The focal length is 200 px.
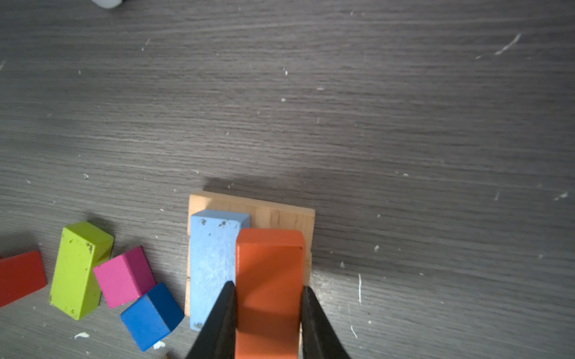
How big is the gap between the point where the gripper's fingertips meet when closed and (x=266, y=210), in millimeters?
39

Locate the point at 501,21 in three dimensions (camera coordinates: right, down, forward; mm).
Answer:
(104, -69, 94)

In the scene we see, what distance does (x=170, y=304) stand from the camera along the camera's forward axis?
14.5 cm

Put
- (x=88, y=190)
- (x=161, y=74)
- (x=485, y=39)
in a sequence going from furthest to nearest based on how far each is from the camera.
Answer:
(x=88, y=190)
(x=161, y=74)
(x=485, y=39)

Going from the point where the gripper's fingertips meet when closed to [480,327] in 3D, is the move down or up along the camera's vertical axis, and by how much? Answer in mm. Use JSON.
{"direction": "down", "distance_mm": 23}

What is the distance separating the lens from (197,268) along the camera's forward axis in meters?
0.107

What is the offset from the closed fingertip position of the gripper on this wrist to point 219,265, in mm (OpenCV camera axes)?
(-29, -9, 11)

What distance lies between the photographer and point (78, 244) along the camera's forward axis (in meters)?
0.146

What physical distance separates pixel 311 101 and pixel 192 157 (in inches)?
3.32

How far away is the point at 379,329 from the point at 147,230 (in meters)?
0.167

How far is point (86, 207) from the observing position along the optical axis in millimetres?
161

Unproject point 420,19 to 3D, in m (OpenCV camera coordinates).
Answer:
(0.072, -0.076, 0.101)

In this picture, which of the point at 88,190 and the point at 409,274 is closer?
the point at 409,274

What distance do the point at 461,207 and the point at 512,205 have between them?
21 mm

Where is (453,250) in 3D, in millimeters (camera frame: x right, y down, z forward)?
(94, 35, 107)

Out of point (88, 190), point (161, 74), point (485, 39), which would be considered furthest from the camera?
point (88, 190)

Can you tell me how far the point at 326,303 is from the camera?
125 millimetres

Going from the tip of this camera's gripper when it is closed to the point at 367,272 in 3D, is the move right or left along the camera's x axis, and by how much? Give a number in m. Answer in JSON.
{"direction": "right", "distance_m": 0.054}

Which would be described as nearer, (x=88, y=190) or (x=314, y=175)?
(x=314, y=175)

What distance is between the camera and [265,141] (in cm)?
12.4

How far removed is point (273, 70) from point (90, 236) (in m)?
0.171

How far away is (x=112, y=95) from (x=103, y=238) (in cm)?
9.9

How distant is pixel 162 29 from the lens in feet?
0.433

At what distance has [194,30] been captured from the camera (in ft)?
0.418

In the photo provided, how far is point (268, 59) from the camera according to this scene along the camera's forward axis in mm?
119
